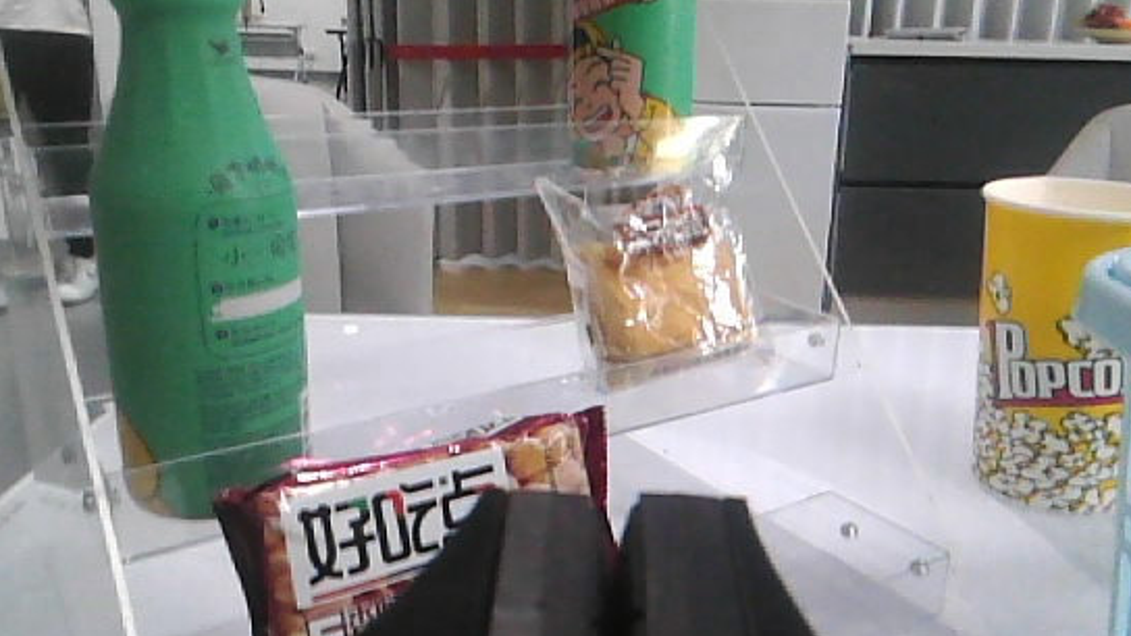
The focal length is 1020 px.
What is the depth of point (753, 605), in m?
0.09
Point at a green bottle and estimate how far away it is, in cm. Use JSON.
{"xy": [194, 219], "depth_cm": 32.7}
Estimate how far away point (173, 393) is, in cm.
34.1
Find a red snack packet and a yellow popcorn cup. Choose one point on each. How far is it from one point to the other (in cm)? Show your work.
Red snack packet: at (329, 541), depth ≈ 32.7 cm
Yellow popcorn cup: at (1050, 385), depth ≈ 56.7 cm
Offset in the image plane ≈ 33.3 cm
Depth offset = 56.7 − 32.7 = 24.0 cm
Total distance = √(offset in the image plane² + depth offset²) = √(33.3² + 24.0²) = 41.0 cm
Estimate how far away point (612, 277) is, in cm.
46.3
